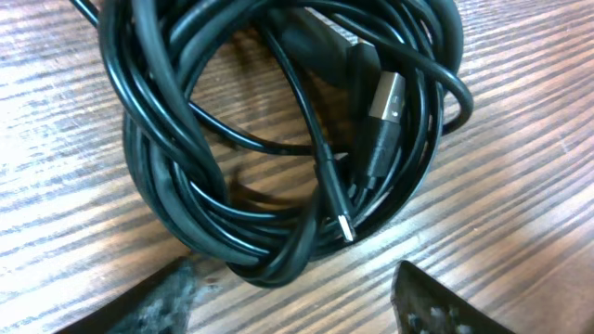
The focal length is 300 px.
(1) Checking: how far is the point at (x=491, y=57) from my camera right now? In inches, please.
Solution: 5.2 in
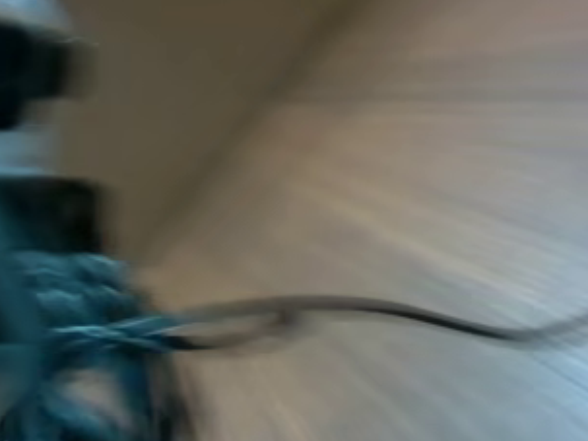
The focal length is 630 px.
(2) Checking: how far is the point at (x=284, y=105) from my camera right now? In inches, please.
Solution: 32.8 in
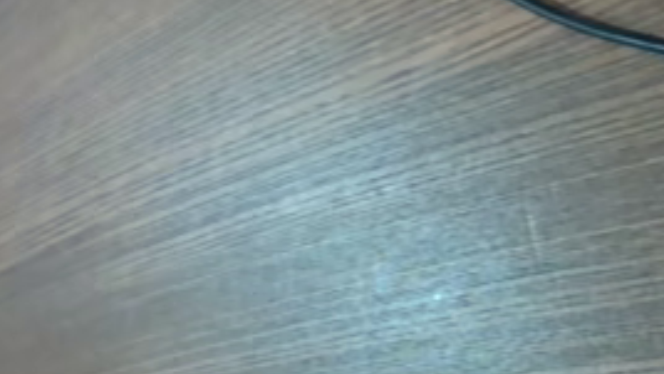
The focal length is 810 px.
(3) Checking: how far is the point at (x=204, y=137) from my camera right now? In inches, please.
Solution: 11.2 in
